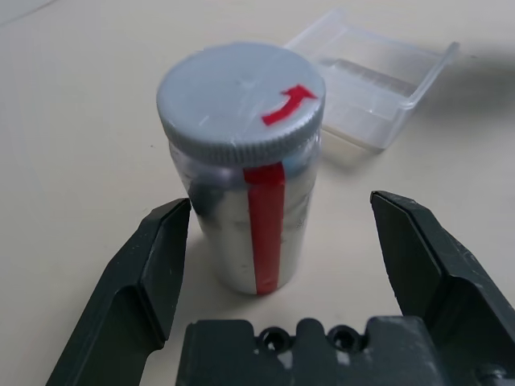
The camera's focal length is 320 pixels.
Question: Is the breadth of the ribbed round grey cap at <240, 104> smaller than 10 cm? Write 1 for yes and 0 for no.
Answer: 1

